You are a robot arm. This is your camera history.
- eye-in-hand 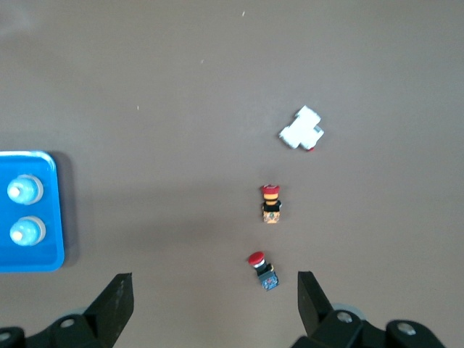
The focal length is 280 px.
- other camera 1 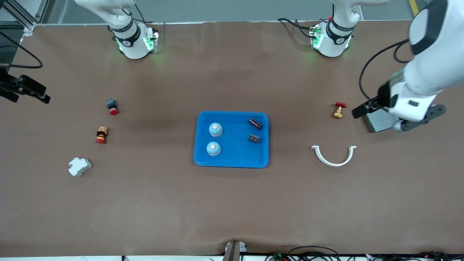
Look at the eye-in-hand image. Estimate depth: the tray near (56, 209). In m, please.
0.594
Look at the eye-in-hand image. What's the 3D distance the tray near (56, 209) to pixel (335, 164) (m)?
0.602
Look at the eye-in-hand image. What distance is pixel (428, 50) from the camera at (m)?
0.569
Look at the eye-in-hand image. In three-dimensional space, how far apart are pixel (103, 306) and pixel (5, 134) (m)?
0.684
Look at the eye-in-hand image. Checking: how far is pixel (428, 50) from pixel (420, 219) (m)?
0.354
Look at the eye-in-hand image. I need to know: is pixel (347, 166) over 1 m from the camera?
no
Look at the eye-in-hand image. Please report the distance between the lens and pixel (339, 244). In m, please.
0.617
